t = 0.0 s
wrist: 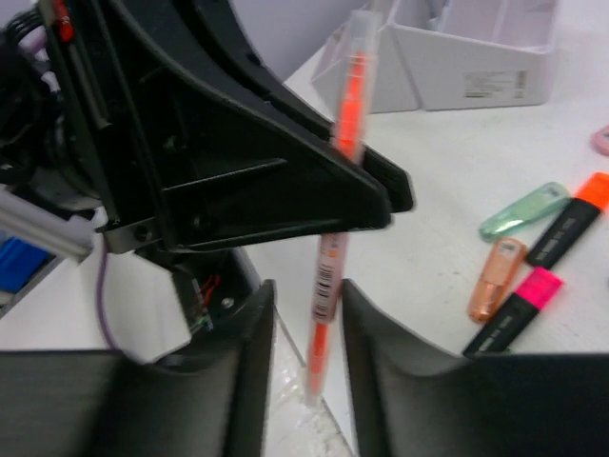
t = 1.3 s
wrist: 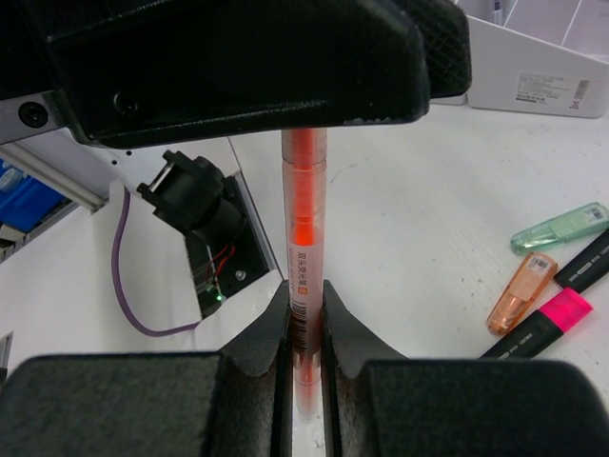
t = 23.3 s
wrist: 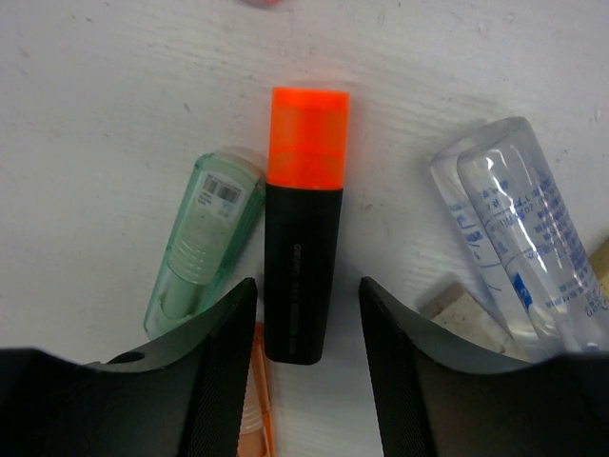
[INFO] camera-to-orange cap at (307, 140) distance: 12.3 cm
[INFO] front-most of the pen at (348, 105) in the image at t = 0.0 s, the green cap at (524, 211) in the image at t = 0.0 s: the pen
